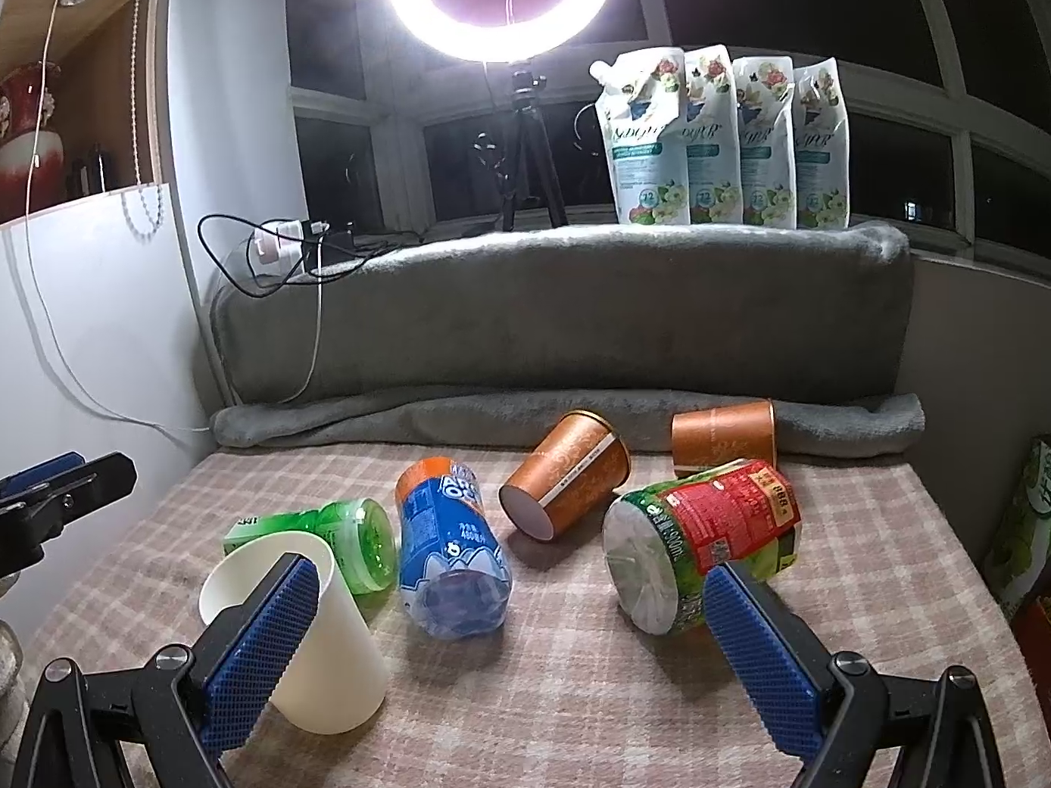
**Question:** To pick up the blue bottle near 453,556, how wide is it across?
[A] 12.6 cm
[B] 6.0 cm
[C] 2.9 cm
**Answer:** B

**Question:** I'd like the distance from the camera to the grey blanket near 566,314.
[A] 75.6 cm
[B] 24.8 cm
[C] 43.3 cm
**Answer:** C

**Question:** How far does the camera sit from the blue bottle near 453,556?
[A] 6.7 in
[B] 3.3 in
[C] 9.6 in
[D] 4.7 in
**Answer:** C

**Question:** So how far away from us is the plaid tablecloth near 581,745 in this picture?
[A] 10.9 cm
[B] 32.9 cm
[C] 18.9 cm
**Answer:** C

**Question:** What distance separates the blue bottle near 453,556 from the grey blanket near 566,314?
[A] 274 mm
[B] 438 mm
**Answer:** A

